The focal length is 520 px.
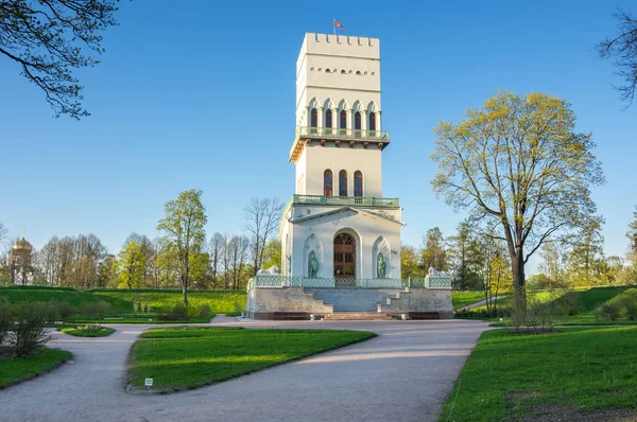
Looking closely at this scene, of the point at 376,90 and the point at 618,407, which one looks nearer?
the point at 618,407

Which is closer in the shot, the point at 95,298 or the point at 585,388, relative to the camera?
the point at 585,388

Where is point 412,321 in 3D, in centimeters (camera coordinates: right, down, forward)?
(552, 652, 3084)

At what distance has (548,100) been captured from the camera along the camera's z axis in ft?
96.5

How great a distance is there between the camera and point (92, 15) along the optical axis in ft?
33.7

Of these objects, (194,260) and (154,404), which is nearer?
(154,404)

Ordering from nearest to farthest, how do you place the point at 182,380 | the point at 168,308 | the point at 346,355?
1. the point at 182,380
2. the point at 346,355
3. the point at 168,308

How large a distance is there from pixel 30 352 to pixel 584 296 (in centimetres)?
3968

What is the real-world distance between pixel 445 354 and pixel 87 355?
971 cm

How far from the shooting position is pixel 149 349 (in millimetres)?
14555

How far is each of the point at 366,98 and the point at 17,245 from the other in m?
58.7

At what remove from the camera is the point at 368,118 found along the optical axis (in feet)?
144

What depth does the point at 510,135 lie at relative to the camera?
30.0m

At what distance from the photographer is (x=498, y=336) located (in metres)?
16.8

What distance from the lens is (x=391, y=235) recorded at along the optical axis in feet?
131

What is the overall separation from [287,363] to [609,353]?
7082 mm

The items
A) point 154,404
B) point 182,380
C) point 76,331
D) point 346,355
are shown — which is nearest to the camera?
point 154,404

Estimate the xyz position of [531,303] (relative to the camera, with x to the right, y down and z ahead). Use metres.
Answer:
(7.97, 3.48, 19.64)

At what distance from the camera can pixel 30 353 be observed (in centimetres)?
1325

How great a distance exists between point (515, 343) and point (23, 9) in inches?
546

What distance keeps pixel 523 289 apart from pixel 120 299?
136 feet

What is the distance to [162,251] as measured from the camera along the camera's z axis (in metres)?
54.2

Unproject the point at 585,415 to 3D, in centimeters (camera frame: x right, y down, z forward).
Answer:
(329, 252, 647)
